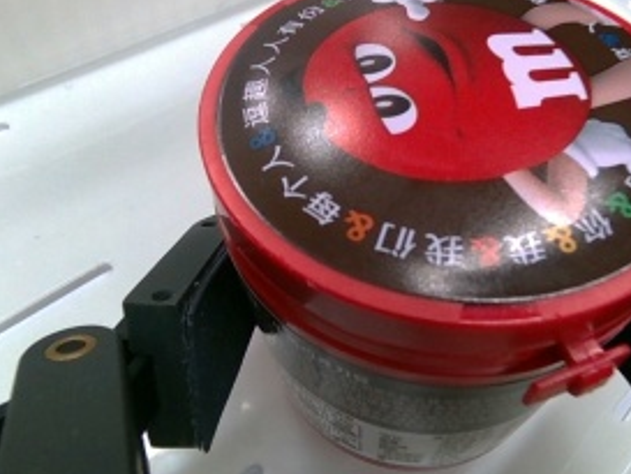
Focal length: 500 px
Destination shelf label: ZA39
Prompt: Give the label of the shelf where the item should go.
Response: ZA39

Prompt: distance the red-lidded tub near column 458, row 190 and the surface at column 142, row 181
A rough figure will do. Use a full sentence.
Response: The real-world distance between the red-lidded tub near column 458, row 190 and the surface at column 142, row 181 is approximately 0.12 m.

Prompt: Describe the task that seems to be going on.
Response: A black gripper seems to be grasping a round container with a red lid.

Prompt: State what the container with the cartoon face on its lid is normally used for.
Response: Holding candy

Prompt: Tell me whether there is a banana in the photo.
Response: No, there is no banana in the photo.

